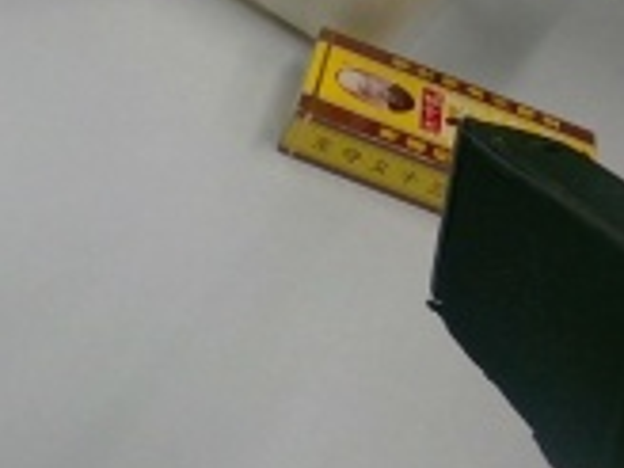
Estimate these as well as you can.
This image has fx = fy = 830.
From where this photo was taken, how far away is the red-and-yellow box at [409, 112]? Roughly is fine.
About 337 mm
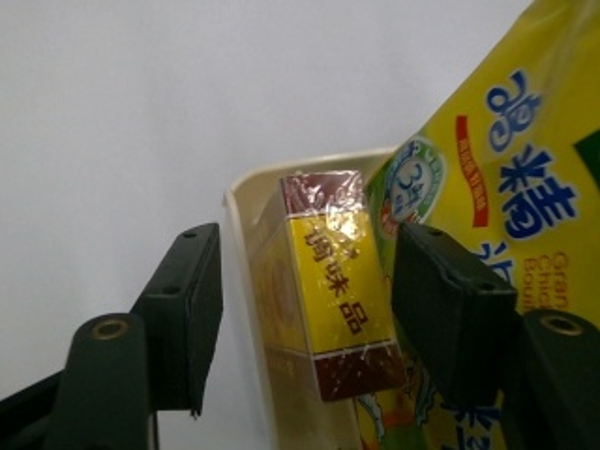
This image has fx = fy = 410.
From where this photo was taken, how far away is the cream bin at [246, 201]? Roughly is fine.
About 189 mm
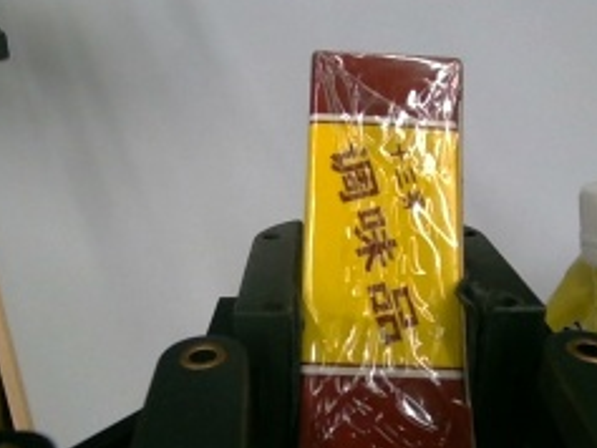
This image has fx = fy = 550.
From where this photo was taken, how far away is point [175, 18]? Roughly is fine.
About 411 mm
